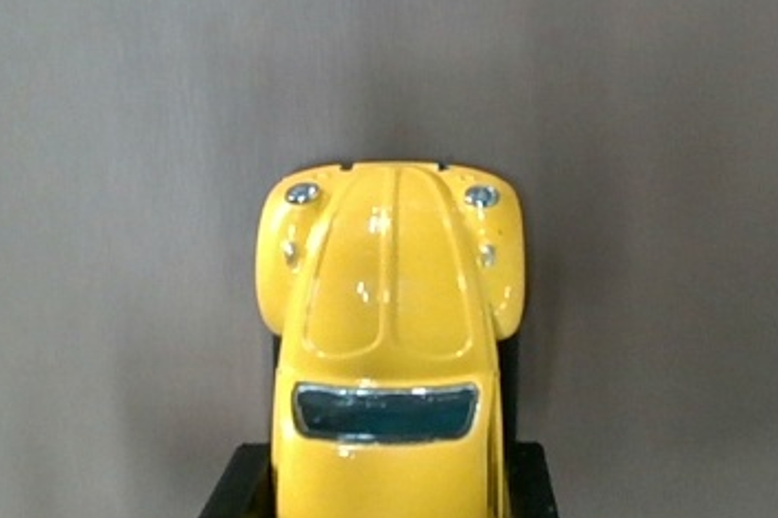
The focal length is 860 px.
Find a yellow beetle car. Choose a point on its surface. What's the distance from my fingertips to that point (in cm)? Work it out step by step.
Where the fingertips would meet: at (387, 489), depth ≈ 16.4 cm
Yellow beetle car: at (386, 413), depth ≈ 13.7 cm
Forward = object depth - fingertip depth = 13.7 - 16.4 = -2.7 cm
Right of the fingertips ≈ 0.2 cm
Down from the fingertips ≈ -2.3 cm
Total distance = sqrt(forward^2 + right^2 + down^2) = sqrt((-2.7)^2 + 0.2^2 + (-2.3)^2) = 3.6 cm
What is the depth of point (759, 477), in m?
0.171
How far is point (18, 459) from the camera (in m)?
0.167
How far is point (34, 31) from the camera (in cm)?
16.0
